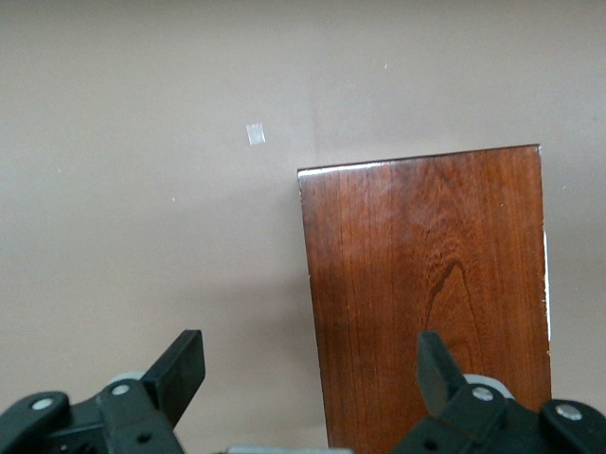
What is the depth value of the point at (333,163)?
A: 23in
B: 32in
A
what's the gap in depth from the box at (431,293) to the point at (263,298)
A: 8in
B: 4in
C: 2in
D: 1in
A
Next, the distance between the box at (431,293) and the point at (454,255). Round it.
2in.
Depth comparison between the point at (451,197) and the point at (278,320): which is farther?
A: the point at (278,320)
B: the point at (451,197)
A
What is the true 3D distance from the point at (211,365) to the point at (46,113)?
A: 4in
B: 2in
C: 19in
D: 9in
C
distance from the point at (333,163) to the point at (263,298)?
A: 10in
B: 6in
A
